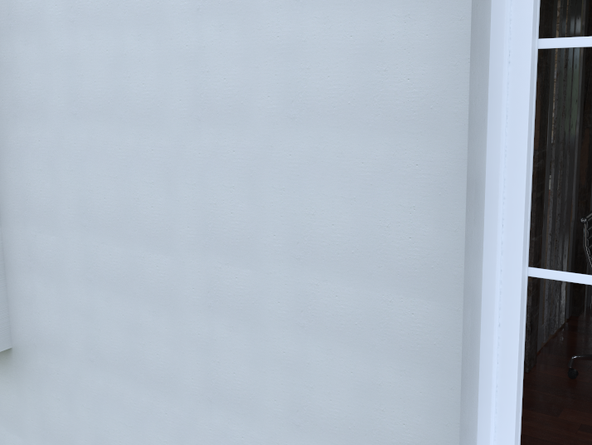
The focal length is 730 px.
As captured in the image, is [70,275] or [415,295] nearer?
[415,295]

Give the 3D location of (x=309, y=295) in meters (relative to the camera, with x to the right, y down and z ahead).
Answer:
(0.04, 0.23, 2.35)

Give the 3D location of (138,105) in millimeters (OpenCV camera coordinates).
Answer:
(-568, -421, 2617)

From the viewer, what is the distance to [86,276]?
9.66ft

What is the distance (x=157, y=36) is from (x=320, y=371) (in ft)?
4.13

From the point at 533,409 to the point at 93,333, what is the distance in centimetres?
258

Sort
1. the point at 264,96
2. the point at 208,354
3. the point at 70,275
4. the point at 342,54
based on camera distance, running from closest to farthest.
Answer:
the point at 342,54 → the point at 264,96 → the point at 208,354 → the point at 70,275

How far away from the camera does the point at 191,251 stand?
102 inches

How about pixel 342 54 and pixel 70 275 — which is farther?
pixel 70 275

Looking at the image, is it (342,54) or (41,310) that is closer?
(342,54)

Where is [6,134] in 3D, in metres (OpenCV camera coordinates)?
(-1.25, -0.38, 3.08)

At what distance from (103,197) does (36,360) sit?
94 centimetres

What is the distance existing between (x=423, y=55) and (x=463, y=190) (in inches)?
15.0

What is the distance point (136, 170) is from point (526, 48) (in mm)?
1483

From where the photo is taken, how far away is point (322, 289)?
2.32 meters

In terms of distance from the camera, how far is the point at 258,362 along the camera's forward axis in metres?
2.52

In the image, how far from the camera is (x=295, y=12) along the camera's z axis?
7.20 ft

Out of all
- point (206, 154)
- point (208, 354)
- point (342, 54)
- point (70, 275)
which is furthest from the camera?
point (70, 275)

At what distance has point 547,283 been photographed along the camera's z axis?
512 centimetres

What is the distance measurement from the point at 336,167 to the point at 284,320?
21.8 inches

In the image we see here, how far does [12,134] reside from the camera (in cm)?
306

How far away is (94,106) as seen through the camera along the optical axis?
2.75 meters

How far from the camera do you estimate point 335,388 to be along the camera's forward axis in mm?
2357
